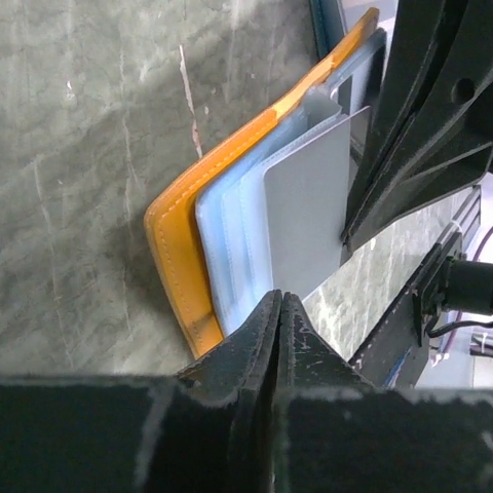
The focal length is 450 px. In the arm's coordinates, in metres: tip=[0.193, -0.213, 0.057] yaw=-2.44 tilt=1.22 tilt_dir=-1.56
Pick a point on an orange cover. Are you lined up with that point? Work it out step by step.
Orange cover: at (169, 216)
Spot straight below the gripper: (242, 296)
Offset right in the picture ≈ -0.032 m
Offset up in the picture ≈ 0.029 m
Picture right, in the arm's axes = (cos(yaw), sin(yaw)) = (cos(-2.44), sin(-2.44)) = (-0.764, -0.645)
Picture up, in the arm's axes = (-sin(yaw), cos(yaw)) = (0.645, -0.764)
Move = offset right × picture right + offset up × picture up = -0.032 × (-0.764, -0.645) + 0.029 × (0.645, -0.764) = (0.043, -0.002) m
New position = tip + move = (0.193, -0.213) + (0.043, -0.002) = (0.236, -0.215) m
Length of the move = √(0.043² + (-0.002)²) = 0.043 m
Lined up (within 0.02 m)? 0.043 ≥ 0.02, so no
